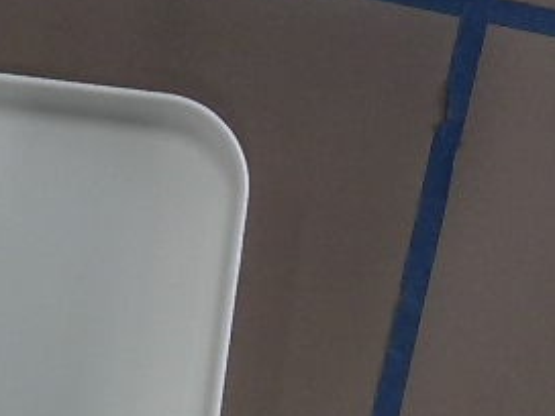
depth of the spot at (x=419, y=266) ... 0.361 m
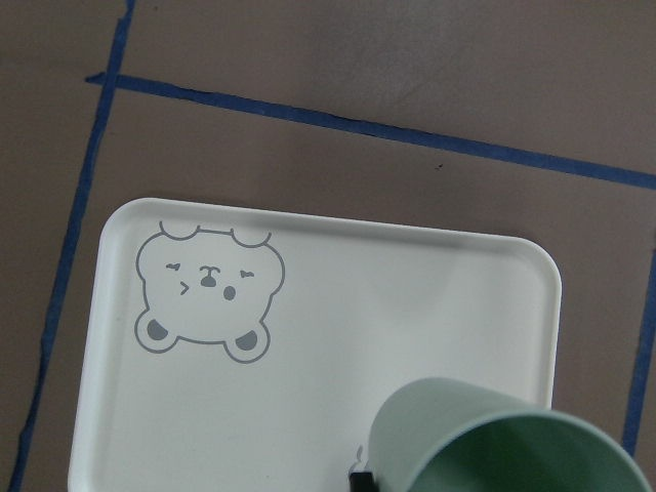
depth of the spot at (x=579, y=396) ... 0.318 m
